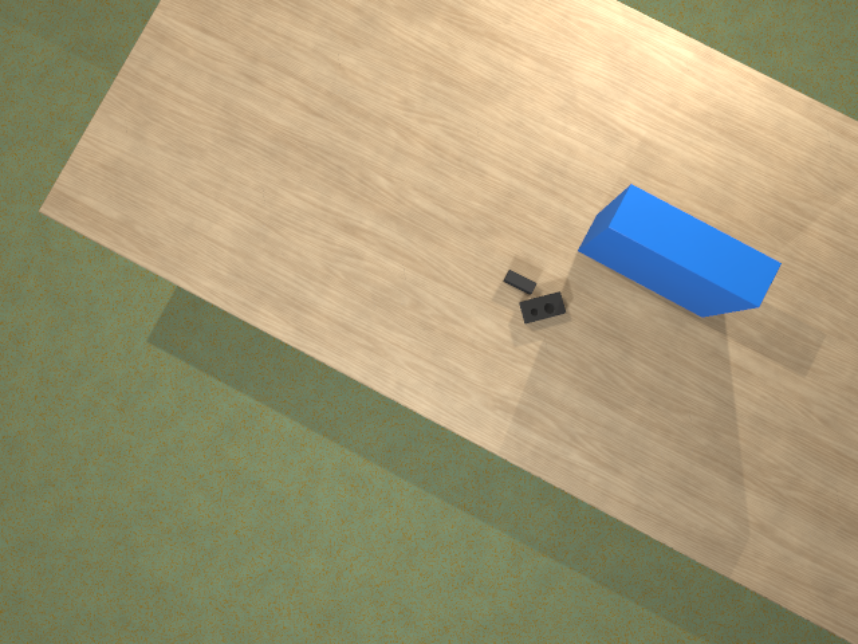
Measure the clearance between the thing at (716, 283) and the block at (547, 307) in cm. approx. 8.0 centimeters
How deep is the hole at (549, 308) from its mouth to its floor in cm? approx. 1.1 centimeters
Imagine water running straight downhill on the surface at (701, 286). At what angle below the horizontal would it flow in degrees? approx. 90°
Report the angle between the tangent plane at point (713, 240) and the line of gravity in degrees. approx. 90°
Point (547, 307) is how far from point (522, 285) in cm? approx. 5.8 centimeters
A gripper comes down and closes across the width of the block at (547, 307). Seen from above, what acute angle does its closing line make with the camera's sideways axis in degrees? approx. 75°
